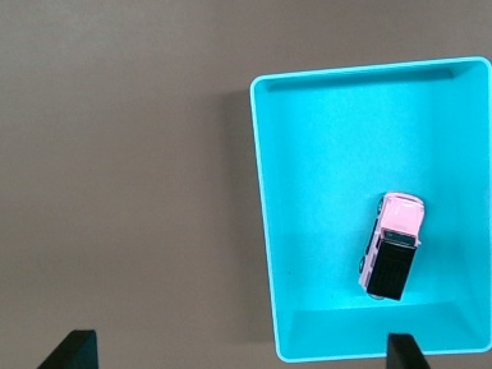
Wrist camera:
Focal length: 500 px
Would a person facing the camera need to reach to their right to get the pink jeep toy?
1: yes
2: no
2
On a centred gripper, which side is a bumper pad against the turquoise bin at pixel (345, 137) least needed, left or right?
1: left
2: right
1
Suppose the image is cut down the middle and the two halves trade places. Would the pink jeep toy then sit in the left-hand half?
1: no
2: yes
2
